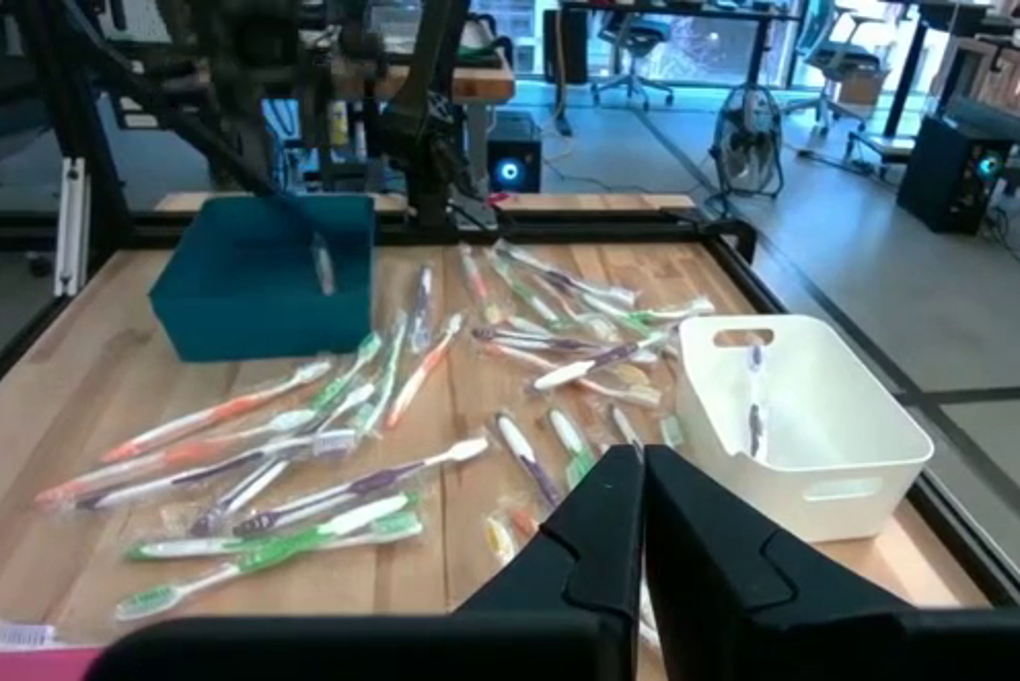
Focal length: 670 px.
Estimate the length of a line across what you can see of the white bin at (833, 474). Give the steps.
Physical span ~ 20.6 cm
Edges: (682, 339), (902, 494)
Apparent span = sqrt((902 - 682)**2 + (494 - 339)**2) = 269 px
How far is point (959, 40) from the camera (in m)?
3.307
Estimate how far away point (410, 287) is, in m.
0.749
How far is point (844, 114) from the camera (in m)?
4.442
